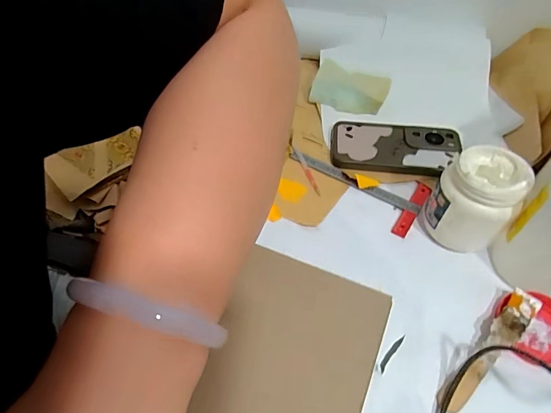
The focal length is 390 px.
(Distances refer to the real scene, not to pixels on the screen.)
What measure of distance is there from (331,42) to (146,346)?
1.789 ft

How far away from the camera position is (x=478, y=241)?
1.328ft

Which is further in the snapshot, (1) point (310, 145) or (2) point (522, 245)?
(1) point (310, 145)

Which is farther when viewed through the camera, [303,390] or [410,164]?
[410,164]

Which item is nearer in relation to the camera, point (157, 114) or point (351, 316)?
point (157, 114)

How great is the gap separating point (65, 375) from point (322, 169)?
15.08 inches

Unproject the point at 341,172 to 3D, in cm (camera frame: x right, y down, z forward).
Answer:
(8.2, -4.2, 49.2)

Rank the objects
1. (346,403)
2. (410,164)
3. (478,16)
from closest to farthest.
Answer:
(346,403) → (410,164) → (478,16)

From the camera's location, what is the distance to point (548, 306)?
383mm

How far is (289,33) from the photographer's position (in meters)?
0.26

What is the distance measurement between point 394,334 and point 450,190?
0.488 ft

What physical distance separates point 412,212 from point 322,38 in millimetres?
304

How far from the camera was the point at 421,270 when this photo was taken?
41.2cm

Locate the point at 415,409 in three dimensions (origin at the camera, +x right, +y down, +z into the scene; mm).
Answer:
(116, 170, 323)

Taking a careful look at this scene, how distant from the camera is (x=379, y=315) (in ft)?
0.84

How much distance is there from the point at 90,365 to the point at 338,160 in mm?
392

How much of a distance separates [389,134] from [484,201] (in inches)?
7.60

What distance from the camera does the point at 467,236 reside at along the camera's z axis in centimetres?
40.7

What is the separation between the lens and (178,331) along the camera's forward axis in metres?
0.17

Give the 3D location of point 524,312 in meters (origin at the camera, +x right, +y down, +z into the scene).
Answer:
(0.229, 0.098, 0.367)

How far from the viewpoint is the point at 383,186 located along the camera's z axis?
48.1 cm

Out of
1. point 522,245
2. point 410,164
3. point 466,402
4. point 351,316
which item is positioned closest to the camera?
point 351,316

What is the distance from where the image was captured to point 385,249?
1.395ft
